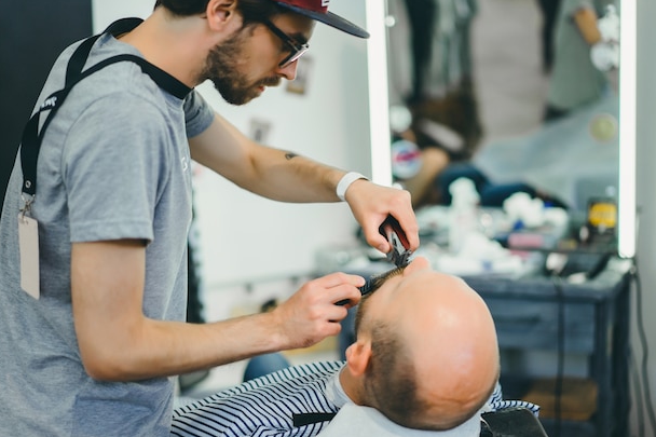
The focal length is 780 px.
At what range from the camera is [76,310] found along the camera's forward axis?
108 centimetres

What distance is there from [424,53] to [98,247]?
198cm

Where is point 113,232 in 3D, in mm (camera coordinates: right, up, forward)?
(-281, -18, 1029)

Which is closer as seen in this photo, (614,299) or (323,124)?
(614,299)

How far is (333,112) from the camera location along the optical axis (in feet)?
10.4

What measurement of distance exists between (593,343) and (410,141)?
97 centimetres

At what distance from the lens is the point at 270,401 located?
142 cm

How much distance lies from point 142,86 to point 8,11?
894mm

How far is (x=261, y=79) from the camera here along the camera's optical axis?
1322 mm

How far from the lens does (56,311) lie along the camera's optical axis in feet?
3.89

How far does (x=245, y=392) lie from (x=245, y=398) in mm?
61

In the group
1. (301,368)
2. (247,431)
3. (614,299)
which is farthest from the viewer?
(614,299)

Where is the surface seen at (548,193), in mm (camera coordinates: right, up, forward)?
(752, 85, 2674)

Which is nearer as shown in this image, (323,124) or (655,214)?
(655,214)

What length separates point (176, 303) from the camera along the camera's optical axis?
53.1 inches

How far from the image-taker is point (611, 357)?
7.92 feet

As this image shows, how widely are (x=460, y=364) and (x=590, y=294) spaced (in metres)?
1.23

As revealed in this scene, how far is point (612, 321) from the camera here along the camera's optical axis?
238 cm

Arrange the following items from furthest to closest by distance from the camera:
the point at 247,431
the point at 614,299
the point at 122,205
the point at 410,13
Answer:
the point at 410,13 > the point at 614,299 > the point at 247,431 > the point at 122,205

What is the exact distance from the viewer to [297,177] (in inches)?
64.3

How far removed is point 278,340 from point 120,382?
25 cm

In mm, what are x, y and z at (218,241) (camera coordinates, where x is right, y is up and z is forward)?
(-401, -83, 2872)

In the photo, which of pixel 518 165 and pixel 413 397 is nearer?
pixel 413 397
